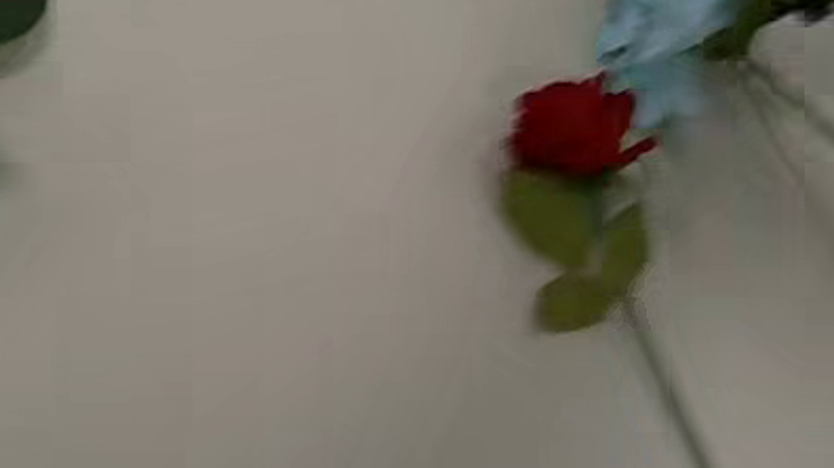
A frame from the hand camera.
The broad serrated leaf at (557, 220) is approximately 63 millimetres in width.
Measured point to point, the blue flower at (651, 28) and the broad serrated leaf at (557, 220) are 157 millimetres apart.
